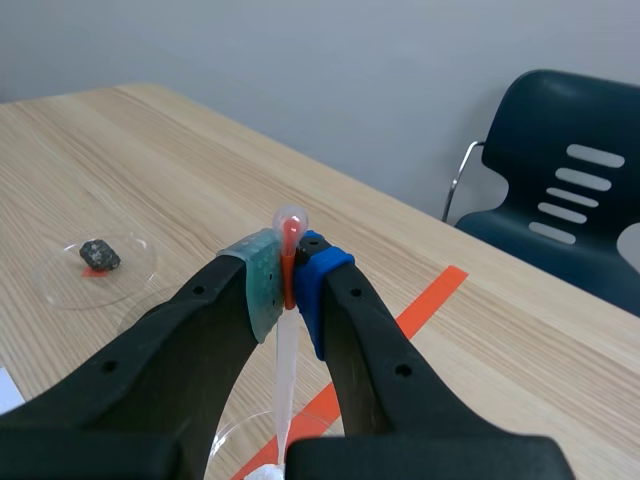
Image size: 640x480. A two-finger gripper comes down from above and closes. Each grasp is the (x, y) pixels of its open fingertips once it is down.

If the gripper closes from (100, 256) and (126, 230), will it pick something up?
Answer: No

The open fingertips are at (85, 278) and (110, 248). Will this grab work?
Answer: Yes

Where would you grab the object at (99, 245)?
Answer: [[86, 285], [115, 243]]

